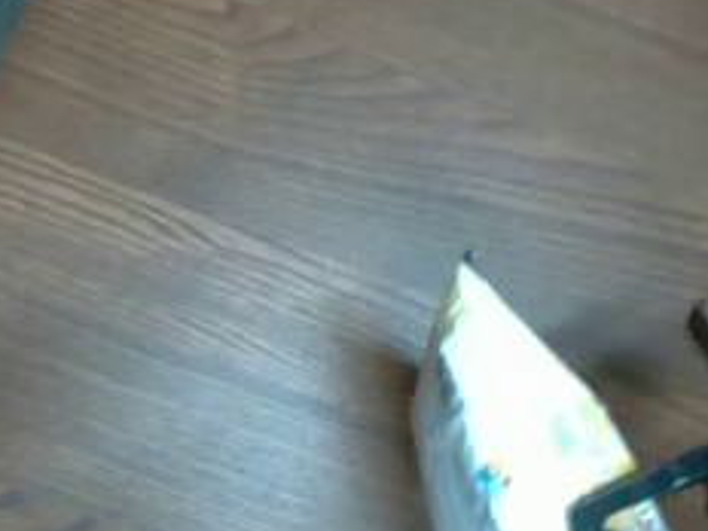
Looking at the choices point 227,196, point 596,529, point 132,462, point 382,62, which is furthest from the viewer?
point 382,62

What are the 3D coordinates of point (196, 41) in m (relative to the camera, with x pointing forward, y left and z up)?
(0.542, 0.087, 0.125)

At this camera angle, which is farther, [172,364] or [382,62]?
[382,62]

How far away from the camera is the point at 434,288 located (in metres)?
0.548

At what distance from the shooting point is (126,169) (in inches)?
20.47

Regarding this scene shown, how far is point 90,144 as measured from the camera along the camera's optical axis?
0.518 m

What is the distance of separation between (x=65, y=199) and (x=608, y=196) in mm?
308

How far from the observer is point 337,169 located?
0.548m

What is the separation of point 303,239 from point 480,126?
126 mm

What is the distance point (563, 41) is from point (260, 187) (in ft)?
0.685

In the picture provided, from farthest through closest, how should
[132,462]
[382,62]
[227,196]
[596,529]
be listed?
1. [382,62]
2. [227,196]
3. [132,462]
4. [596,529]

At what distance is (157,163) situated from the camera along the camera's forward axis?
0.525 meters

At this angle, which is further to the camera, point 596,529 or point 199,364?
point 199,364

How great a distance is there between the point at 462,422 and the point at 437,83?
0.777ft

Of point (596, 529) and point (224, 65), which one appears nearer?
point (596, 529)

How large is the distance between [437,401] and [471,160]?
18.7 cm

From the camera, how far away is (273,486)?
509mm

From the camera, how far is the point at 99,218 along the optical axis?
51.2cm

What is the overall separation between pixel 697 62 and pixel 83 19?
370 millimetres

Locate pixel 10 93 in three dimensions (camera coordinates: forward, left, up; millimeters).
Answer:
(512, 181, 91)

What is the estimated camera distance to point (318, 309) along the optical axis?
531 millimetres

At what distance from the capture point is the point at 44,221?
0.505 metres

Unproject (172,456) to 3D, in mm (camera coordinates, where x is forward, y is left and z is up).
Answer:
(499, 91, -95)
